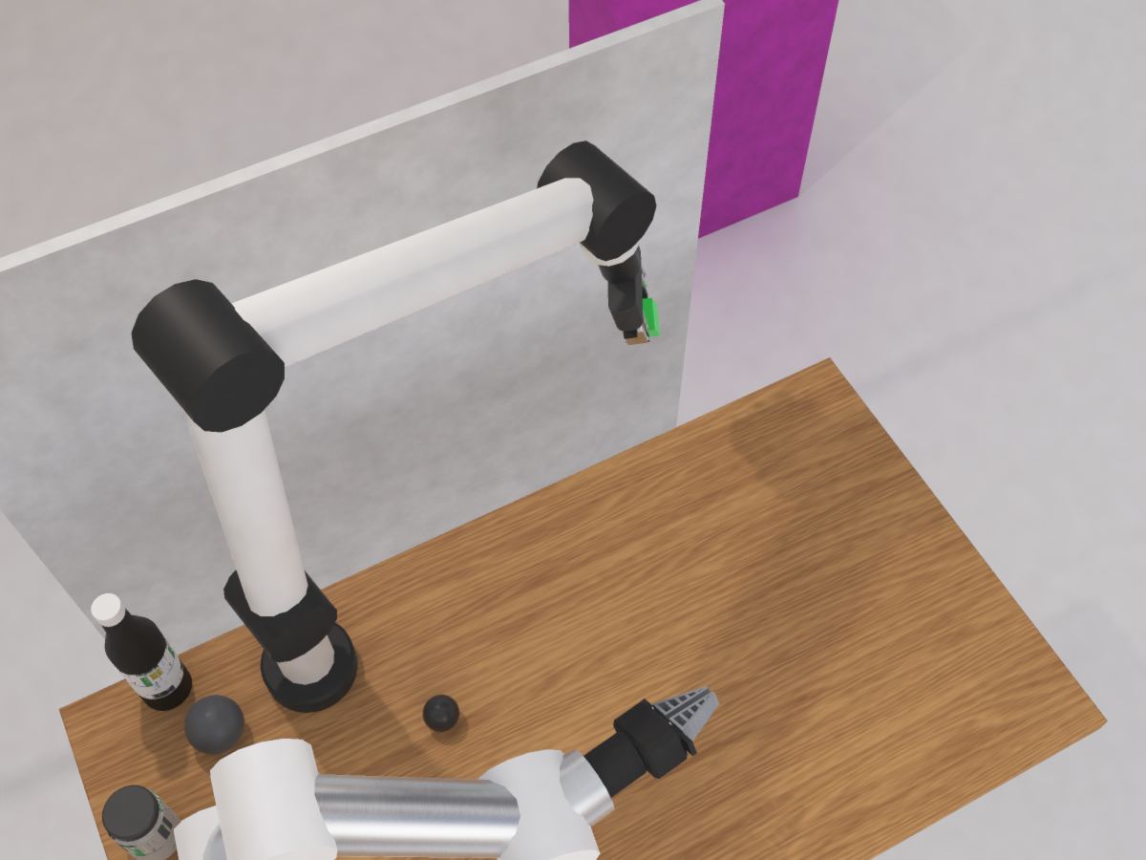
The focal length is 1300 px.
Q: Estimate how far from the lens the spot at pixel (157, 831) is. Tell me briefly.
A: Somewhere near 1.37 metres.
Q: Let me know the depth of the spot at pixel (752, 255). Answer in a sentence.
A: Its depth is about 3.05 metres.
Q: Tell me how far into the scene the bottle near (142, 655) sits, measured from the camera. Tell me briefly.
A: Maybe 1.40 metres.
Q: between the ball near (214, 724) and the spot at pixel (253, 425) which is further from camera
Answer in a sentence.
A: The ball near (214, 724) sits farther back.
